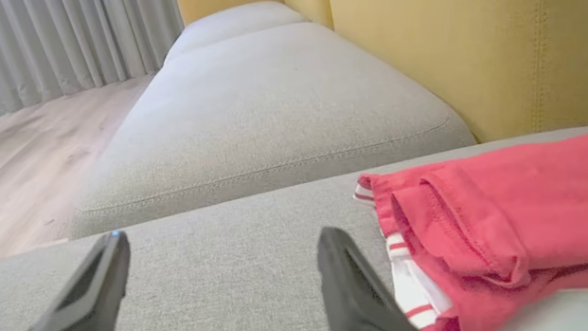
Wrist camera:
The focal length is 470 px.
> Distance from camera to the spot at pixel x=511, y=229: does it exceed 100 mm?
Yes.
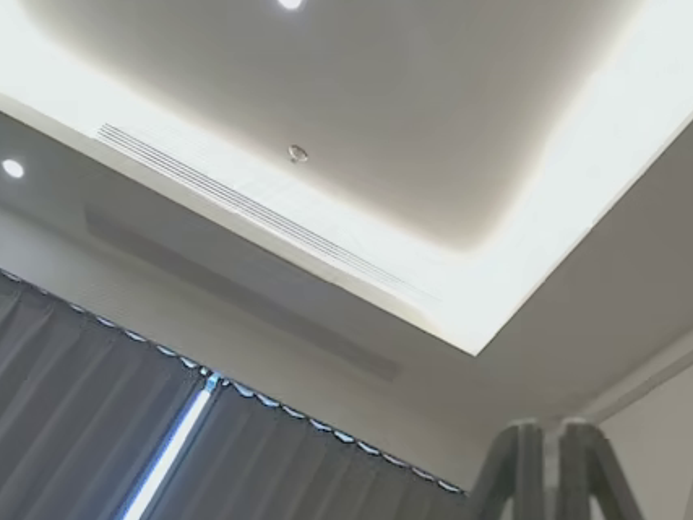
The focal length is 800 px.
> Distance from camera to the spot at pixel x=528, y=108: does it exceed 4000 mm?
No.
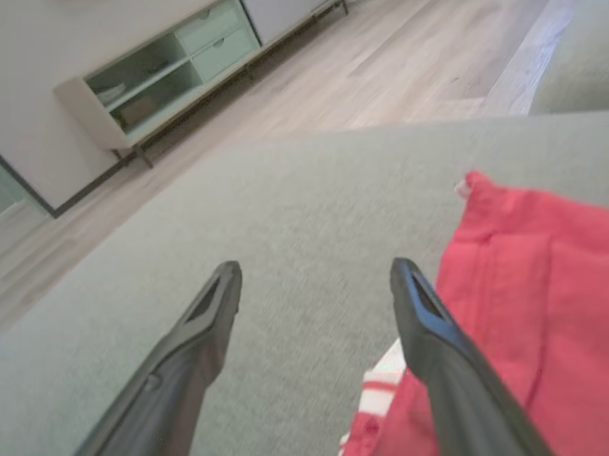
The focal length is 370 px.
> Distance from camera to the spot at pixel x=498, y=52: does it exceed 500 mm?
Yes.
